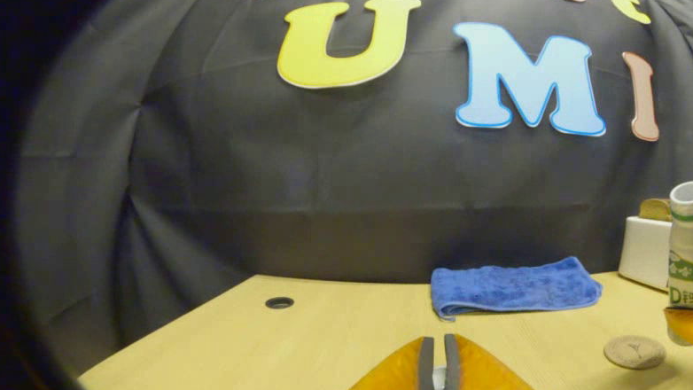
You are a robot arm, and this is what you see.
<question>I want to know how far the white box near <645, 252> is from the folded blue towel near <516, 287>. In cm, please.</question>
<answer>It's about 33.8 cm.</answer>
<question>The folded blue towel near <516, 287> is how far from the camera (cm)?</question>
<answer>About 43.7 cm from the camera.</answer>
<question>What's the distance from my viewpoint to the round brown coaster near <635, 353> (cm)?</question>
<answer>15.5 cm or so.</answer>
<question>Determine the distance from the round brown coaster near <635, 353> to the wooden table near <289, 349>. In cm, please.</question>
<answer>Best guess: 49.1 cm.</answer>
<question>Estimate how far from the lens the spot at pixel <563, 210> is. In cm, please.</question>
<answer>Looks like 49.5 cm.</answer>
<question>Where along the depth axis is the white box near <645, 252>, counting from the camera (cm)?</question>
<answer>The camera is 33.1 cm from the white box near <645, 252>.</answer>
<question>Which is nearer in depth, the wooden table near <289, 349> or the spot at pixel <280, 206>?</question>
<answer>The wooden table near <289, 349> is the nearer one.</answer>
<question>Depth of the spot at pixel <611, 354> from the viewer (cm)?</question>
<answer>It's roughly 18.0 cm from the lens.</answer>
